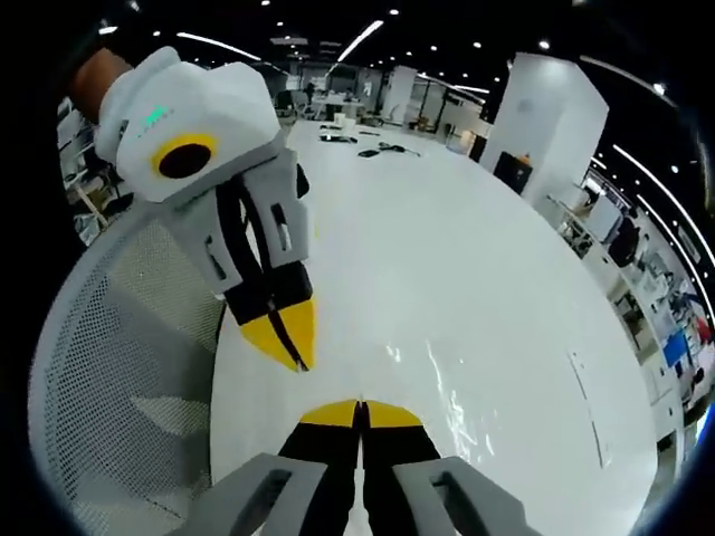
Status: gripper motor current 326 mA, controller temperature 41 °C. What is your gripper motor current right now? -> 326 mA
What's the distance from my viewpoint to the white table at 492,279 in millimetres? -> approximately 419mm
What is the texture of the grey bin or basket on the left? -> A fine mesh
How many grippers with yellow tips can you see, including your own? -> There are two grippers with yellow tips.
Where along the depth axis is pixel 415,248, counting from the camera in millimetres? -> approximately 426mm
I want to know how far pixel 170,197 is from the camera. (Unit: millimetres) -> approximately 84mm
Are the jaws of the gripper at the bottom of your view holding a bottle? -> No, they're empty.
